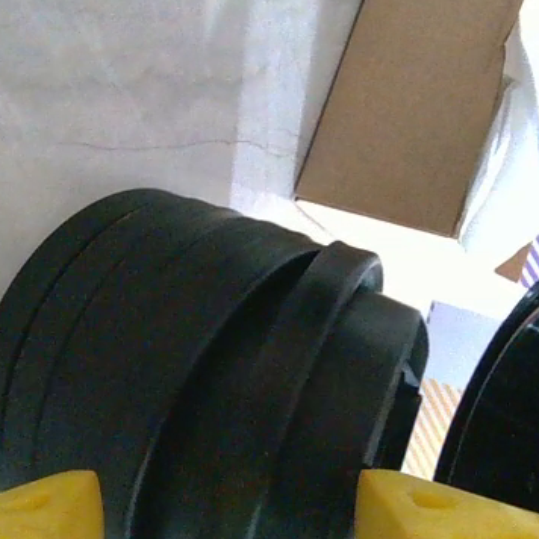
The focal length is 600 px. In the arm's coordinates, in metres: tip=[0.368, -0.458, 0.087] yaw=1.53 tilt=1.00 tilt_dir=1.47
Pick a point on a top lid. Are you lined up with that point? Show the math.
Top lid: at (315, 429)
Spot straight below the gripper: (180, 478)
Offset right in the image ~ 0.017 m
Offset up in the image ~ 0.006 m
Image right, in the arm's axes = (cos(yaw), sin(yaw)) = (cos(1.53), sin(1.53)) = (0.041, 0.999)
Image up, in the arm's axes = (-sin(yaw), cos(yaw)) = (-0.999, 0.041)
Move = offset right * image right + offset up * image up = 0.017 * (0.041, 0.999) + 0.006 * (-0.999, 0.041) = (-0.005, 0.017) m
Goal = tip + move = (0.368, -0.458) + (-0.005, 0.017) = (0.363, -0.441) m
Length of the move = sqrt((-0.005)**2 + 0.017**2) = 0.018 m
Lined up (within 0.02 m)? 0.018 < 0.02, so yes
